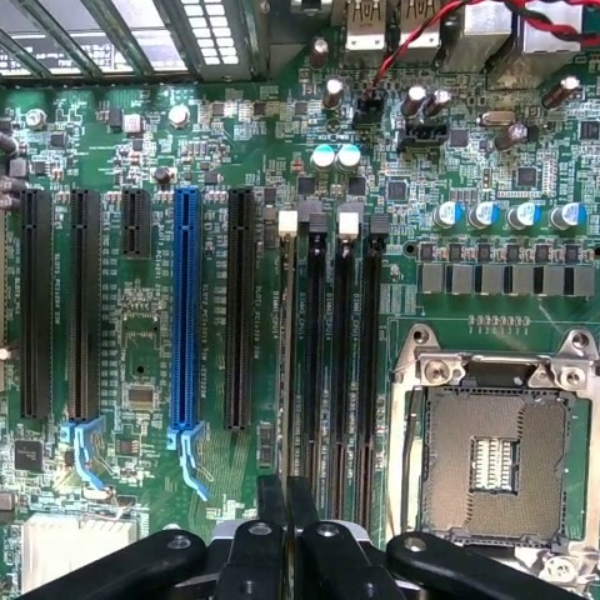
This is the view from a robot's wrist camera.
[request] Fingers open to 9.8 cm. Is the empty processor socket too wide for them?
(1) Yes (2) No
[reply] (2)
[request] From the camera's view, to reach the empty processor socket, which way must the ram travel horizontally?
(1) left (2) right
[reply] (2)
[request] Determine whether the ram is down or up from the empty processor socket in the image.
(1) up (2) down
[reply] (1)
